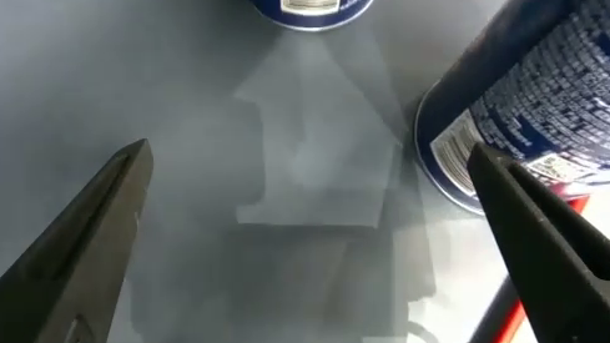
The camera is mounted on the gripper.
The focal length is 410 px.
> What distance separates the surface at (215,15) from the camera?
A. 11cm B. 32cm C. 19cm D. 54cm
C
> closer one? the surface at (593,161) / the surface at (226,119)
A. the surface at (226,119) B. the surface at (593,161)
B
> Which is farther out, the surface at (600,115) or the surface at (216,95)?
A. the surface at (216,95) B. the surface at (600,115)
A
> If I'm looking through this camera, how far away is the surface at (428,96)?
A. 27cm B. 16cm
B
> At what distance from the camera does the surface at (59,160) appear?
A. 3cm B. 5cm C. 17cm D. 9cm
C
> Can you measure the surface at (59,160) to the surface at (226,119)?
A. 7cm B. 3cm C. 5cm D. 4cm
A
